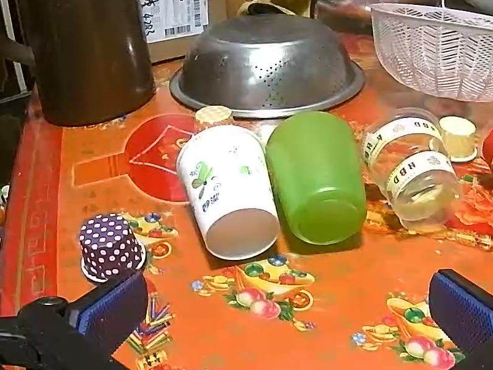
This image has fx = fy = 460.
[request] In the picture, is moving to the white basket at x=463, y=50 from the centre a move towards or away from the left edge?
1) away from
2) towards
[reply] 1
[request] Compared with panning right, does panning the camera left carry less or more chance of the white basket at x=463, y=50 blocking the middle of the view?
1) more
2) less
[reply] 2
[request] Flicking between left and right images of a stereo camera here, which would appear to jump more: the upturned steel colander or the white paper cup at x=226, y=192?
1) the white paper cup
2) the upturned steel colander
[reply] 1
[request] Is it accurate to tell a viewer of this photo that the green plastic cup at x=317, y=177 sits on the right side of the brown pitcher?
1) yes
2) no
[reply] 1
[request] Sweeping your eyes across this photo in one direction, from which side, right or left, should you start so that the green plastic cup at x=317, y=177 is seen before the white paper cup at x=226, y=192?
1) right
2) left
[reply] 1
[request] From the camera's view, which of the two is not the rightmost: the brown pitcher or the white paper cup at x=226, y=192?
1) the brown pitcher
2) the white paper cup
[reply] 1
